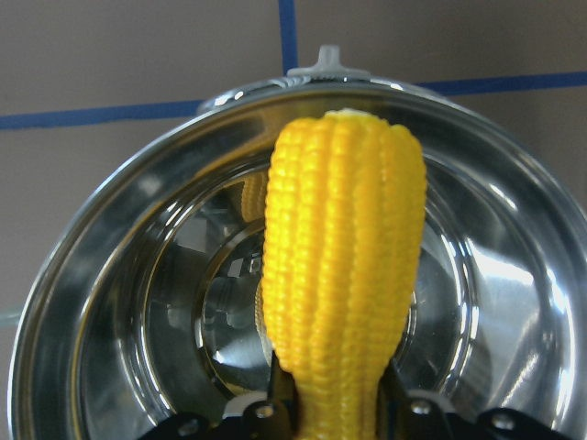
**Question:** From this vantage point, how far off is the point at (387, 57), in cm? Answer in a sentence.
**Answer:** The depth is 28.2 cm.

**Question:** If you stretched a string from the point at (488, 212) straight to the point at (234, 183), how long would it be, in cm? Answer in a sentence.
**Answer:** It comes to 11.7 cm.

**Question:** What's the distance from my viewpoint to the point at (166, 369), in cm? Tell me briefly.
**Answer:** 22.8 cm from the camera.

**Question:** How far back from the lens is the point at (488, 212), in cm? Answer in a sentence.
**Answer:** It's about 19.5 cm away.

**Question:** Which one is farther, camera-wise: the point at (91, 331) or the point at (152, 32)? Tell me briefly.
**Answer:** The point at (152, 32), by depth.

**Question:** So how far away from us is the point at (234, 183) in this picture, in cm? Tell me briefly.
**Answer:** Maybe 19.3 cm.

